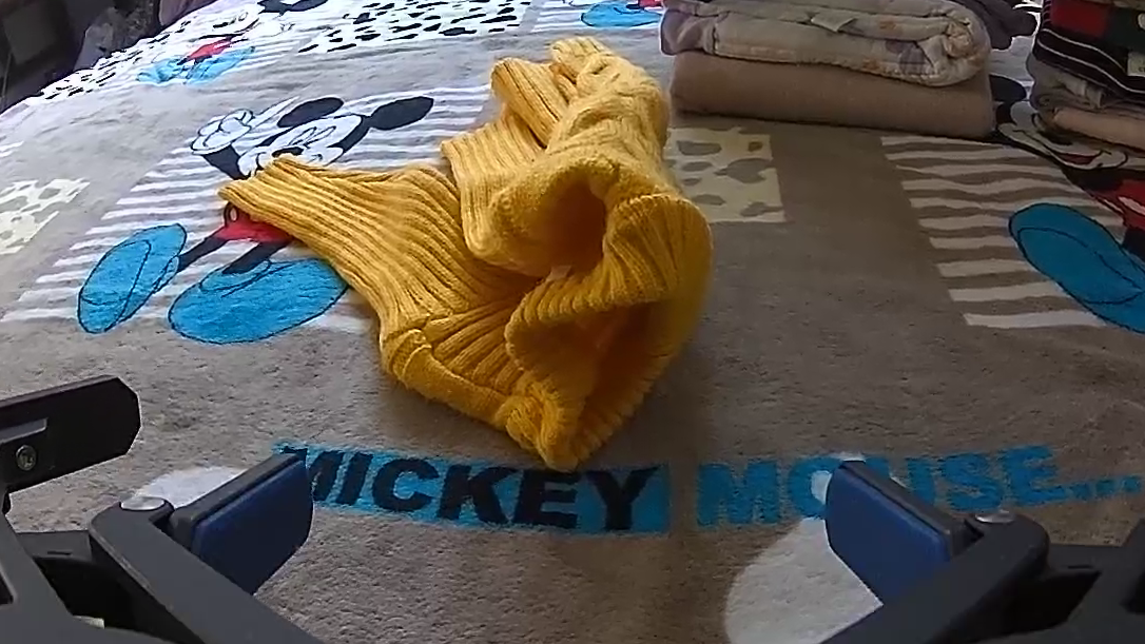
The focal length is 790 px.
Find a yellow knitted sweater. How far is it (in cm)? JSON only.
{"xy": [540, 211], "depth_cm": 28.5}
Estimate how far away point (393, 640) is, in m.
0.255
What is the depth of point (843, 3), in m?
0.518
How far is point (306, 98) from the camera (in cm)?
72.5
